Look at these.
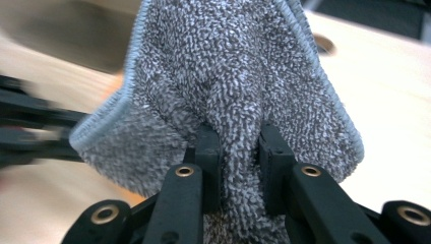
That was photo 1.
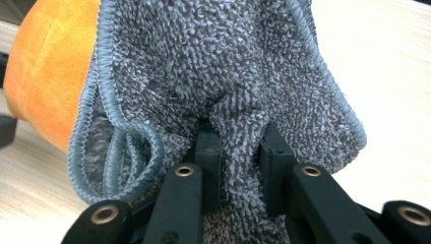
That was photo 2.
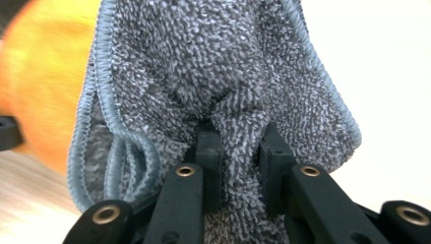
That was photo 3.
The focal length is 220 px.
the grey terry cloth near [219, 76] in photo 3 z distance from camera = 86 mm
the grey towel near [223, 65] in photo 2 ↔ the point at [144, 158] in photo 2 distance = 48 mm
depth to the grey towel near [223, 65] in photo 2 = 84 mm
